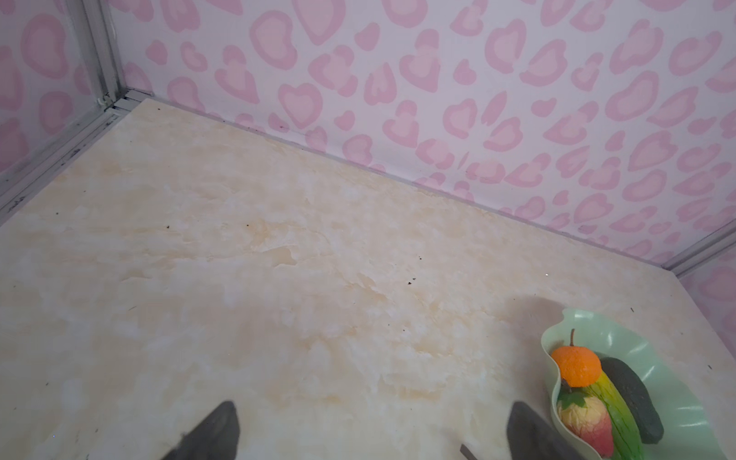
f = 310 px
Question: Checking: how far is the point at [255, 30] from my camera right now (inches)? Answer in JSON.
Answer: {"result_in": 18.1}

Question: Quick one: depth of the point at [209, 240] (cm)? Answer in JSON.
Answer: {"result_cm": 36.9}

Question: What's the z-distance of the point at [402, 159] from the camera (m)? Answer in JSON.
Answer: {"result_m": 0.584}

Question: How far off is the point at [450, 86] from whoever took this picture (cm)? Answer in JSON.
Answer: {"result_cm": 49.4}

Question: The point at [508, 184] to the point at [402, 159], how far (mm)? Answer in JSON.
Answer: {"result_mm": 218}

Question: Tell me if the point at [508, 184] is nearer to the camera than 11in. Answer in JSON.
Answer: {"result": false}

